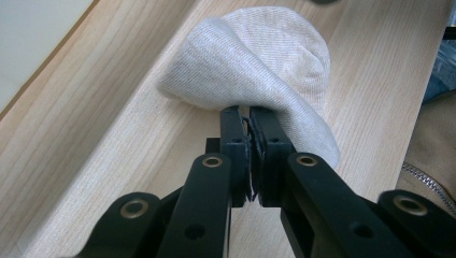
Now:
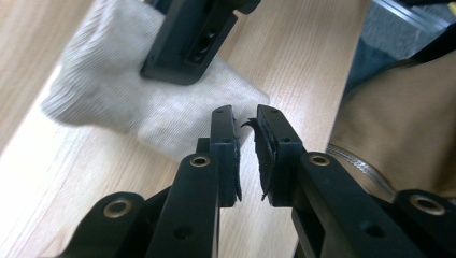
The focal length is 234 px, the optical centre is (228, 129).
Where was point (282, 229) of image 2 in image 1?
hidden
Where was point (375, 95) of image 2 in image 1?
[443, 116]
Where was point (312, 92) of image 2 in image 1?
[393, 106]
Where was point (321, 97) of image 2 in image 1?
[400, 111]
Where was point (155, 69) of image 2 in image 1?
moved
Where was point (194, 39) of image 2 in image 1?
moved
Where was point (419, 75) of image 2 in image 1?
out of view
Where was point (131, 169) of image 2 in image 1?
hidden
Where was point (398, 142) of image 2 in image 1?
out of view
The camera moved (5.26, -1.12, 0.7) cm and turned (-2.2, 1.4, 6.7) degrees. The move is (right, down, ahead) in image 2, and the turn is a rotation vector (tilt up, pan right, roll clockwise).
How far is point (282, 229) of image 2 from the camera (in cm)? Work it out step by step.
Match in image 1: hidden, so can't triangulate
Estimated depth ≈ 14.2 cm
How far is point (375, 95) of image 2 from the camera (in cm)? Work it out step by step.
Match in image 1: (443, 116)
Lens distortion: small
Without the rotation = (443, 116) rotated by (2.2, -1.4, -6.7) degrees = (430, 83)
Parallax in x = 430 - 375 = 55 px
Pixels from centre = 430 - 228 = 202 px
Depth = (focal length * move right - pixels from centre * move ahead) / parallax = (234 * 5.26 - 202 * 0.7) / 55 = (1230.84 - 141.4) / 55 = 1089.44 / 55 = 19.8 cm
